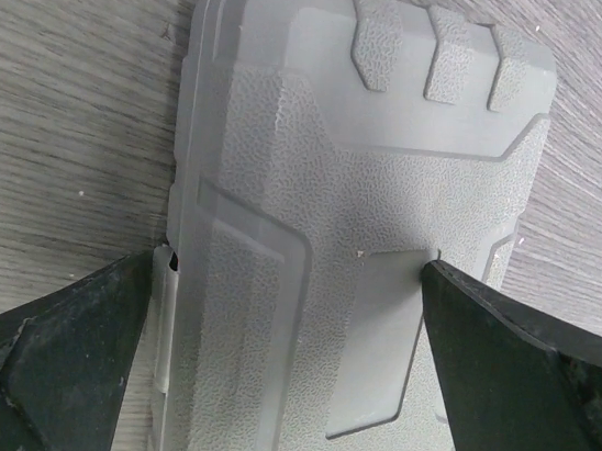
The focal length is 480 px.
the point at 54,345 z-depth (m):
0.090
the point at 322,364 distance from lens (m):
0.142
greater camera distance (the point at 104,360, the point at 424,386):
point at 424,386
